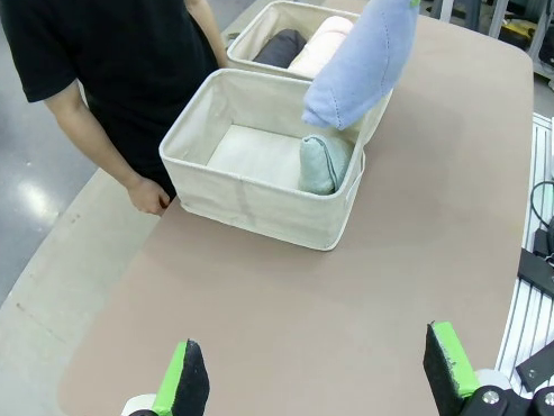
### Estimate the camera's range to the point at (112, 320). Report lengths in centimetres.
The point at (112, 320) sits about 59.0 centimetres away.

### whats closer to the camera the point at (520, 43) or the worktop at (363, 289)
That would be the worktop at (363, 289).

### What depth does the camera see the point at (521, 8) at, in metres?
The depth is 2.214 metres.

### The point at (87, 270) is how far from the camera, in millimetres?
About 1616 millimetres.

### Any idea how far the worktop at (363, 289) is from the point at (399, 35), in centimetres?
approx 36.3 centimetres

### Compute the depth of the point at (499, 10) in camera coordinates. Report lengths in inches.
Its depth is about 73.6 inches.

